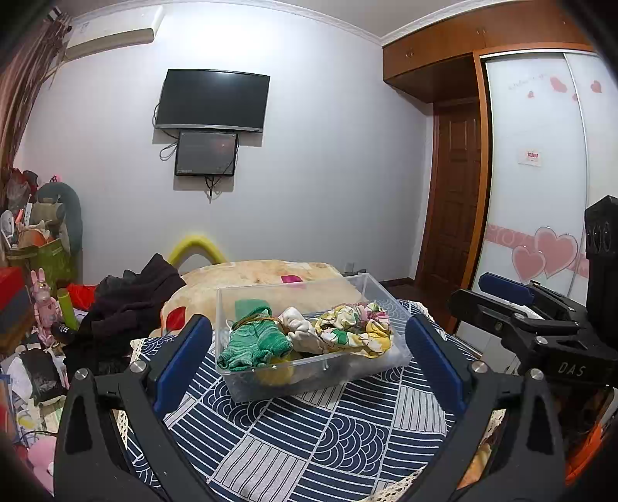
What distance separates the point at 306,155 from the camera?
5.434 feet

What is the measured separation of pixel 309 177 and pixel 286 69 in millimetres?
883

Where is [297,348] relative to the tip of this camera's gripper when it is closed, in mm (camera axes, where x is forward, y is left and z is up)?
(121, 13, -78)

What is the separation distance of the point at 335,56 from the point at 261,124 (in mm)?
951

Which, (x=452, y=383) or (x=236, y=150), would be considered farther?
(x=236, y=150)

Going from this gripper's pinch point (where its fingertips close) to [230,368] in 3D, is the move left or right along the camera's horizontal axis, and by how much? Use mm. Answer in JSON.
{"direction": "left", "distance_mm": 75}

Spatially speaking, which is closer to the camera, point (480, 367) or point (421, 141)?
point (480, 367)

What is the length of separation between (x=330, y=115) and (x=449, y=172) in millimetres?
1261

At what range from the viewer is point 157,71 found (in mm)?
1017

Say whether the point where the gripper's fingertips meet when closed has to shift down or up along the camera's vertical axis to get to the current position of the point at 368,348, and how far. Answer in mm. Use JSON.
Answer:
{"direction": "down", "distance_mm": 70}

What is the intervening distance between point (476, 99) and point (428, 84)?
0.498 meters

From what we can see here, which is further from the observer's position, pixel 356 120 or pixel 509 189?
pixel 356 120

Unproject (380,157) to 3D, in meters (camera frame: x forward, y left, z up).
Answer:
(1.928, -0.627, 0.811)

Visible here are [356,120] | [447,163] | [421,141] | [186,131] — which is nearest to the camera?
[186,131]

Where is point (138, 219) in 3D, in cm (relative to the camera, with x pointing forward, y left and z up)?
(127.5, 113.4, 19.6)

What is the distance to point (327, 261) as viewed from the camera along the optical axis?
1.982m

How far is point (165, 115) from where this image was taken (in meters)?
1.117

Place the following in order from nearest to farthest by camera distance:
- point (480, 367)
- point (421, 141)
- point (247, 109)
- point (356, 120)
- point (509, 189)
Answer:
point (480, 367)
point (509, 189)
point (247, 109)
point (356, 120)
point (421, 141)

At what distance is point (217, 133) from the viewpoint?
1.296 meters

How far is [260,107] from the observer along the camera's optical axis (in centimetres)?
136.5

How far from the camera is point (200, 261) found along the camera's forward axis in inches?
60.66

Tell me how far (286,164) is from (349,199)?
60.9 cm

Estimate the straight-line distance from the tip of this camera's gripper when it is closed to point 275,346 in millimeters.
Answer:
110

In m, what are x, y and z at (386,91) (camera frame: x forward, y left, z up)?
(1.776, -0.722, 1.472)

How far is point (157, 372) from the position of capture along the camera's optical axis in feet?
0.210

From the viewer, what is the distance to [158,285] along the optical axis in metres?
0.721

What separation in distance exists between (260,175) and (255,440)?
5.163ft
